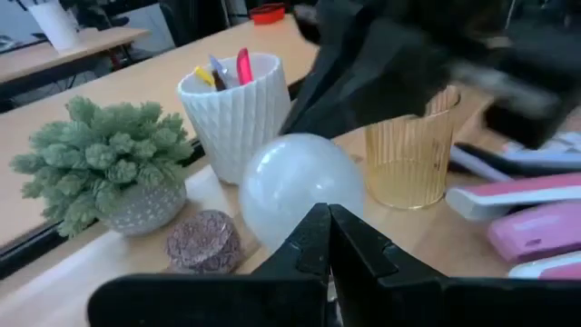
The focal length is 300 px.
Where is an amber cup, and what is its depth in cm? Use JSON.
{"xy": [409, 144], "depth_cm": 25.0}
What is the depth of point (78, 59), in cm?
179.2
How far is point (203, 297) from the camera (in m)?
0.035
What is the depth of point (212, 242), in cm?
24.5
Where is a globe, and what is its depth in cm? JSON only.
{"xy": [300, 185], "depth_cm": 12.4}
